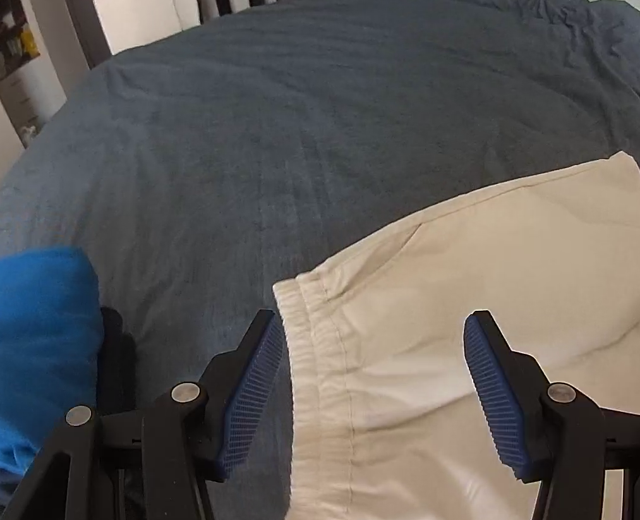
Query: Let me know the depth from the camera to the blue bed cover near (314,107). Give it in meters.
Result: 0.529 meters
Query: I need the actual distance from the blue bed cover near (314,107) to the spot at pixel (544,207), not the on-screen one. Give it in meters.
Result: 0.354 meters
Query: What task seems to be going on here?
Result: The gripper seems to be handling or folding clothes on a bed.
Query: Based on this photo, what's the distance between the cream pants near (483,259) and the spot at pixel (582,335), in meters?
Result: 0.102 meters
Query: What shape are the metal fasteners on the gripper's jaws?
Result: They are round.
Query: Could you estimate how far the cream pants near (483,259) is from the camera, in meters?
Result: 0.287 meters
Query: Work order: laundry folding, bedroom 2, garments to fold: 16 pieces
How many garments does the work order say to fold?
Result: 16 pieces
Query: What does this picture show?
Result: A two-jawed black gripper with blue pads is held over a cream garment on a bed with a dark grey-blue cover, with a bright blue cloth item at the left.
